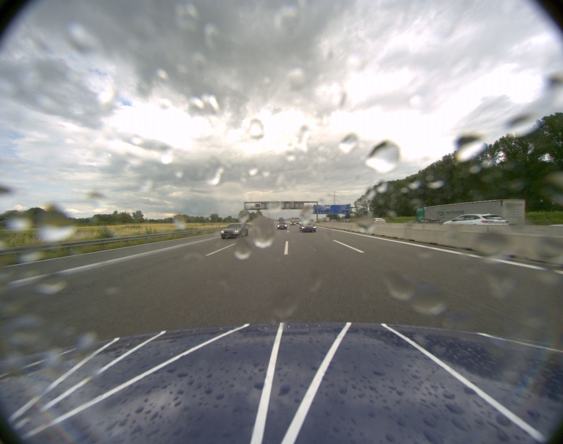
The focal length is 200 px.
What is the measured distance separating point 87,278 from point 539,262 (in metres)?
14.6

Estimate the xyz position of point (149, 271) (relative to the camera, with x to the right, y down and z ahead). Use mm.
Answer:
(-4831, 1709, 7183)

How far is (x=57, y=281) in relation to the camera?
608cm

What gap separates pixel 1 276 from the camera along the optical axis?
693 cm

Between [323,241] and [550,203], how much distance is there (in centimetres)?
10196

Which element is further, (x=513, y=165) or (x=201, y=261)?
(x=513, y=165)

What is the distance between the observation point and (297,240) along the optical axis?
16.5 meters

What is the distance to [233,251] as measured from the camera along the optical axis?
1128cm

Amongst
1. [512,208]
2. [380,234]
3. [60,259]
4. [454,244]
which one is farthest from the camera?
[512,208]

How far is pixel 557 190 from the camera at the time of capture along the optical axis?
217 feet

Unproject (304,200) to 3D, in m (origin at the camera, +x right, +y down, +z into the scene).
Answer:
(8.08, -8.65, 73.15)

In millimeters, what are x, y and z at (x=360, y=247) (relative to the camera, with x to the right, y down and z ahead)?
(4407, 1329, 11180)

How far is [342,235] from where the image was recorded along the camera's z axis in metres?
19.7

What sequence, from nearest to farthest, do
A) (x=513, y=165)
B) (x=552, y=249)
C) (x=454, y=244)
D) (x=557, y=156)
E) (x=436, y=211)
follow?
(x=552, y=249), (x=454, y=244), (x=436, y=211), (x=557, y=156), (x=513, y=165)

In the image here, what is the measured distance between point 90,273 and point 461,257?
14.1 m

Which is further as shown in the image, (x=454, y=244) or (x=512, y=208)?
(x=512, y=208)

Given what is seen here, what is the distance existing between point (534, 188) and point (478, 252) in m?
102

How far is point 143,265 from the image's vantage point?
8047 mm

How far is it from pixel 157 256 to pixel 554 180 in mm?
110778

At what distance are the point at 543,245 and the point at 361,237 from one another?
10722 mm

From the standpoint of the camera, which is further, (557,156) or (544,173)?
(544,173)

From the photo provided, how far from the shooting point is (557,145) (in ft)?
202

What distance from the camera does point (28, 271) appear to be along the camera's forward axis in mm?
7691
